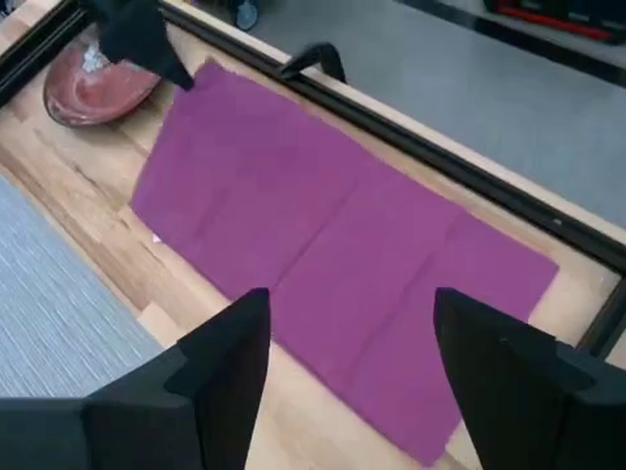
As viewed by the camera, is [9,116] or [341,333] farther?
[9,116]

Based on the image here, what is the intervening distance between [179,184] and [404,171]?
28.6cm

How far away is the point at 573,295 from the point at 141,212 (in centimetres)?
49.9

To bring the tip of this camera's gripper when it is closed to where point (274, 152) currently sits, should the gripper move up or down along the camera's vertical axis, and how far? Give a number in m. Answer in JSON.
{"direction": "up", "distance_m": 0.123}

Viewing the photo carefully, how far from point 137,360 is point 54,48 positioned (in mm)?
572

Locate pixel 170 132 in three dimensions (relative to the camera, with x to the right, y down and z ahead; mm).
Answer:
(-198, -142, 588)

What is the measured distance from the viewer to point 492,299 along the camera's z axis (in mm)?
411

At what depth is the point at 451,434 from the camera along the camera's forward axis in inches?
14.75

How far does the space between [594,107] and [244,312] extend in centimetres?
159.2

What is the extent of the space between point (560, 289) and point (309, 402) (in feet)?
0.870

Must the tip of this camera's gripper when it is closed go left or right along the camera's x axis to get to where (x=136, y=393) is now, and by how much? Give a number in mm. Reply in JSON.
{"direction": "left", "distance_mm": 36}

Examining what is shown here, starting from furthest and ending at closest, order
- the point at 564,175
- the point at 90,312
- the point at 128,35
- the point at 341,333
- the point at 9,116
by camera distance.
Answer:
the point at 564,175
the point at 9,116
the point at 90,312
the point at 341,333
the point at 128,35

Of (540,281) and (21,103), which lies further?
(21,103)

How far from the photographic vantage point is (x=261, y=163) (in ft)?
1.743

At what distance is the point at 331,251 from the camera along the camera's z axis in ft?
1.531

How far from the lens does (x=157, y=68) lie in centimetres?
45.7

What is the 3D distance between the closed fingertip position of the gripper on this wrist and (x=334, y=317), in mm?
336

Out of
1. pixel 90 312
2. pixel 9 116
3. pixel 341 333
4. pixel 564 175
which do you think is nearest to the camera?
pixel 341 333

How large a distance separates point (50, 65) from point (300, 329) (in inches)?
25.05

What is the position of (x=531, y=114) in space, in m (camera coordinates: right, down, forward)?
(0.711, -0.393, 1.363)

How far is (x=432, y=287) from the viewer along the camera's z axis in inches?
16.87

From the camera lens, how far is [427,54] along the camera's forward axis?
155.2 cm

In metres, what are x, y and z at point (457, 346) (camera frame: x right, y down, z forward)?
(0.031, 0.024, 0.092)

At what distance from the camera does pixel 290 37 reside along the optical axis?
174.0 centimetres

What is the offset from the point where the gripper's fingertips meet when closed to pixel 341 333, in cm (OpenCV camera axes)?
(1.7, 8.1, 32.1)

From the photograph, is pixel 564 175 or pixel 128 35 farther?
pixel 564 175

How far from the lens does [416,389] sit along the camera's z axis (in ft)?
1.296
